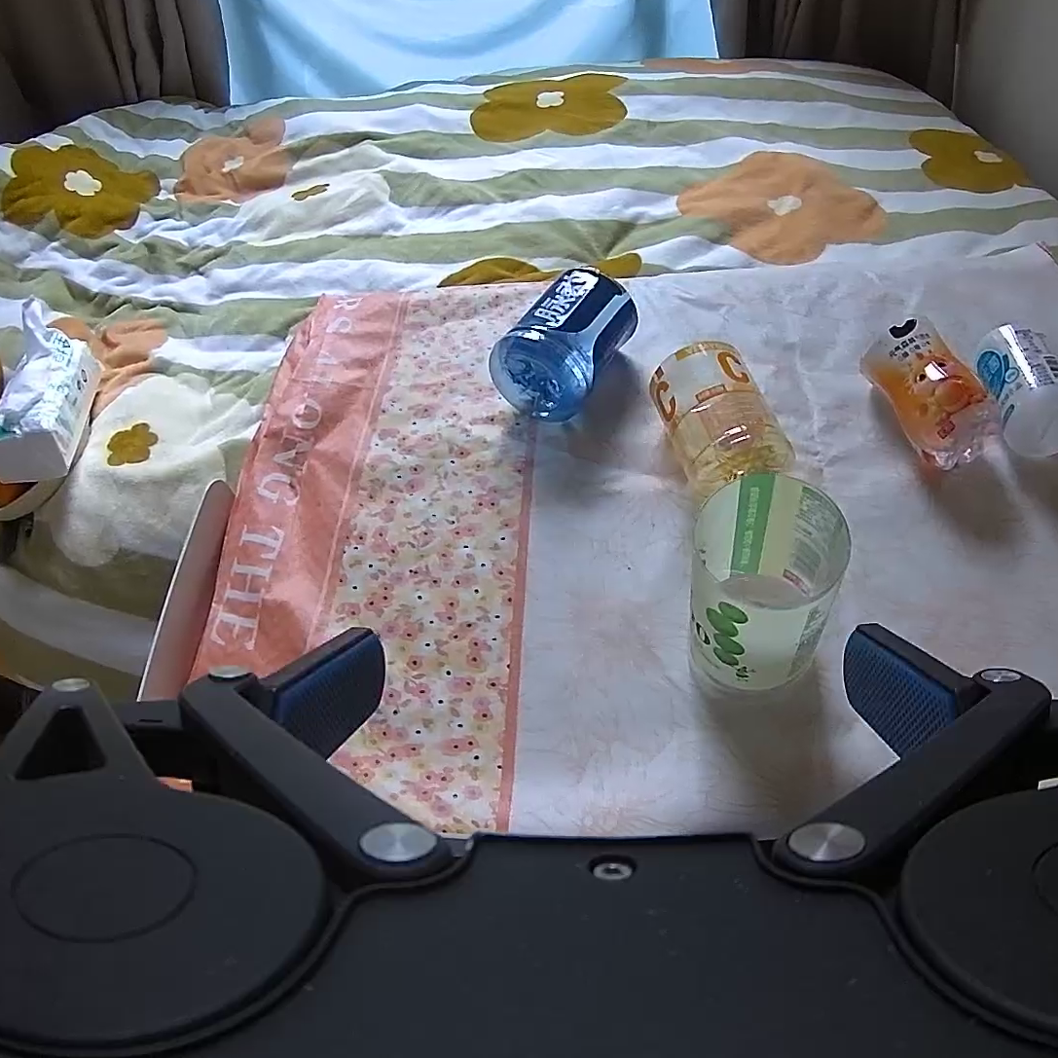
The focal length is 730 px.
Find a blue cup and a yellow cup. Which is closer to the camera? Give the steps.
Blue cup: pixel (565, 356), depth ≈ 42.0 cm
Yellow cup: pixel (721, 419), depth ≈ 37.7 cm
Comparison: 37.7 < 42.0
Answer: yellow cup
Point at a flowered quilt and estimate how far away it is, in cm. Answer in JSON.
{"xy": [531, 181], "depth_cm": 98.4}
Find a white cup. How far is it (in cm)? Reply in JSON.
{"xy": [1030, 390], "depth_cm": 38.8}
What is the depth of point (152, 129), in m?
1.154
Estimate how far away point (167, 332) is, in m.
0.848
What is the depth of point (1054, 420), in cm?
39.6
